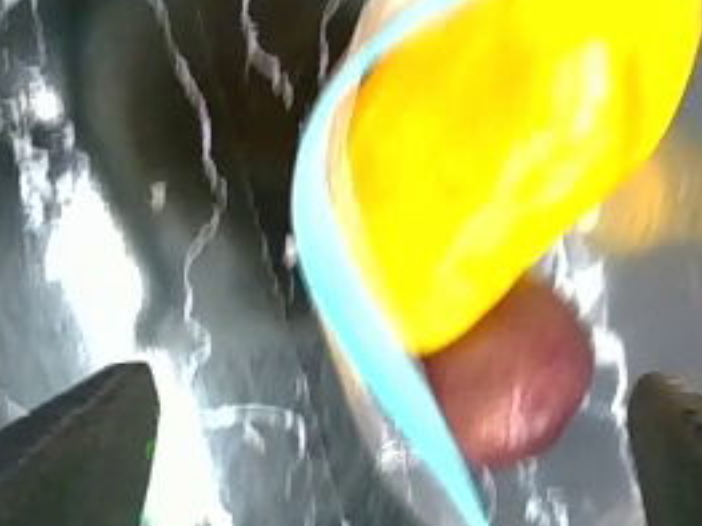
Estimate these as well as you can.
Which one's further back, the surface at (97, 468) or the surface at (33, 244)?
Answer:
The surface at (33, 244).
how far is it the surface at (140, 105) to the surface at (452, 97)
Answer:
4.8 inches.
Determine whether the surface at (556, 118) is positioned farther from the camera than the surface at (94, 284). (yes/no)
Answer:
No.
